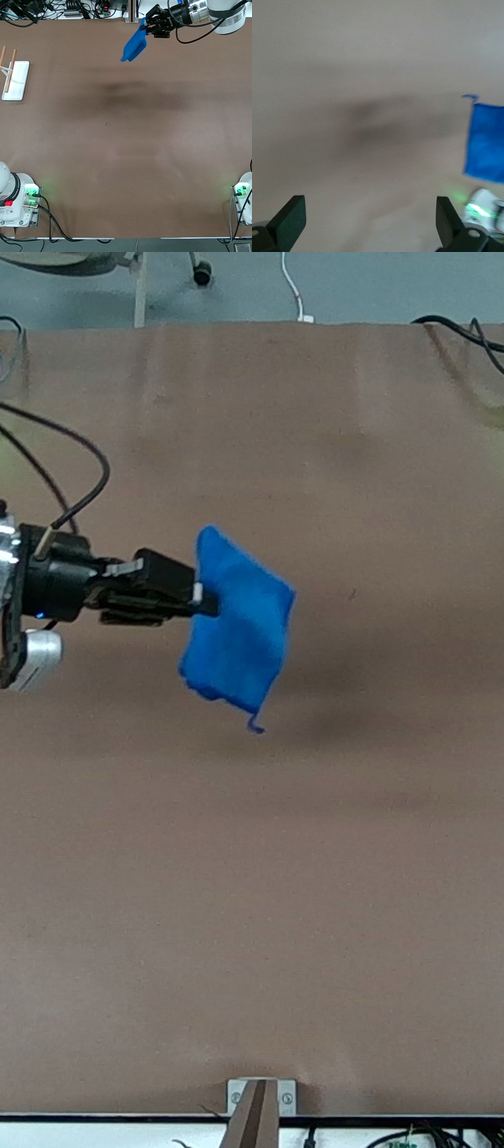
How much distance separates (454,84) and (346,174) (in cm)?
48.1

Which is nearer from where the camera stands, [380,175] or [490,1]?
[380,175]

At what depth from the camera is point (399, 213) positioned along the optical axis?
2.654 feet

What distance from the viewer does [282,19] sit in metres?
0.451

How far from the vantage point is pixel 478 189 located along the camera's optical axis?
3.541 ft

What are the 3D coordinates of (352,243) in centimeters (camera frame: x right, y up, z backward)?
(-8.4, -38.4, -72.6)

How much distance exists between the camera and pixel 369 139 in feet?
2.127

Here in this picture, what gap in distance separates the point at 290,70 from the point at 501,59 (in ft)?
2.665

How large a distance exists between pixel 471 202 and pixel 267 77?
3.316 ft

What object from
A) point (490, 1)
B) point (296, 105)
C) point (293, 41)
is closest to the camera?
point (293, 41)

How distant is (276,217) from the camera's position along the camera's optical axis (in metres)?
0.123

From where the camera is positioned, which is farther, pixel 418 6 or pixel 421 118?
pixel 421 118

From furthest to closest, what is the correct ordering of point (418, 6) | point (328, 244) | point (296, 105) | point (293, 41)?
point (328, 244), point (418, 6), point (296, 105), point (293, 41)

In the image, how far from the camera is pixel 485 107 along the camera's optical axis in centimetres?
47.5

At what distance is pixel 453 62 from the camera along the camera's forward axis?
0.741 meters

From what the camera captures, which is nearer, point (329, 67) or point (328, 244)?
point (329, 67)

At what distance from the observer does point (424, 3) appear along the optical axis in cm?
61.8

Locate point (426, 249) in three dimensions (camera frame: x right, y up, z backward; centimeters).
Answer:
(21.4, -54.8, -97.6)

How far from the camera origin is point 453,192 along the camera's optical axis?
964 millimetres

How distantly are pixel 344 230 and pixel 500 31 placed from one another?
2.977 ft

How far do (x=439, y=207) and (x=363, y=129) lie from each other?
1.625ft

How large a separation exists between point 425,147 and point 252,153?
0.530m

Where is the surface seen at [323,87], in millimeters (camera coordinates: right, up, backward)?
(-130, 93, -534)
